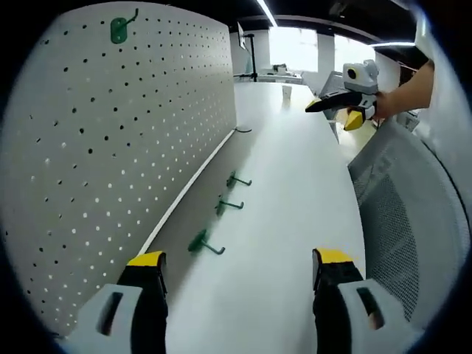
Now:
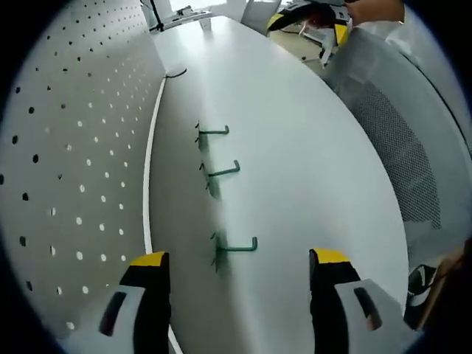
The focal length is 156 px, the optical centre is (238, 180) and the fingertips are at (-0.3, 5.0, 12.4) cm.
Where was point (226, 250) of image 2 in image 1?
[203, 244]
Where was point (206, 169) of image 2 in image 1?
[222, 198]
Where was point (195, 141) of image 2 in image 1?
[226, 180]
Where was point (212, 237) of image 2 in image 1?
[201, 233]
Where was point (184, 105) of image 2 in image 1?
[235, 155]
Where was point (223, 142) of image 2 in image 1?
[242, 189]
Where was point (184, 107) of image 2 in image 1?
[233, 156]
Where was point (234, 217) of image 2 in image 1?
[220, 231]
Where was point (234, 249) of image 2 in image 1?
[208, 246]
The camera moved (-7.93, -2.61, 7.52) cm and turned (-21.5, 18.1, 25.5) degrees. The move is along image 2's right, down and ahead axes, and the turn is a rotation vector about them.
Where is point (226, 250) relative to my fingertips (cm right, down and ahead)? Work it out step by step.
Same point in image 1: (203, 244)
Lens distortion: small
Corrected for the turn = (203, 244) rotated by (21.5, -18.1, -25.5) degrees = (173, 206)
Shift in x = 173 − 226 = -53 px
Pixels from centre = 173 − 238 = -65 px
Depth = (focal length × move right − pixels from centre × move ahead) / shift = (156 × (-7.93) − (-65) × 7.52) / (-53) = (-1237.08 − (-488.8)) / (-53) = -748.28 / (-53) = 14.1 cm
Right of the camera ≈ -1.2 cm
Down from the camera ≈ 6.9 cm
Offset = (right, down, depth) − fingertips = (-1.2, 6.9, 14.1) − (-0.3, 5.0, 12.4) = (-0.9, 1.9, 1.7) cm
Between the fingers? no
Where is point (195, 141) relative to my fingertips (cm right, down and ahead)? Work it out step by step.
Same point in image 1: (226, 180)
Lens distortion: too large to triangulate
Depth ≈ 19.6 cm
Right of the camera ≈ -5.7 cm
Down from the camera ≈ -5.1 cm
Offset = (right, down, depth) − fingertips = (-5.7, -5.1, 19.6) − (-0.3, 5.0, 12.4) = (-5.4, -10.1, 7.2) cm
Between the fingers? no
